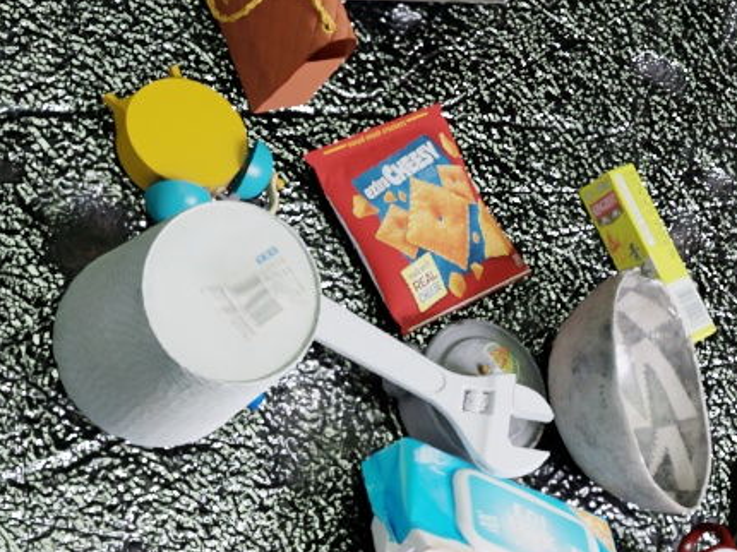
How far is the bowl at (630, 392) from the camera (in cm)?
112.3
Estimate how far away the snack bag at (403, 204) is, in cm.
112.8
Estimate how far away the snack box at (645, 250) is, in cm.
122.0
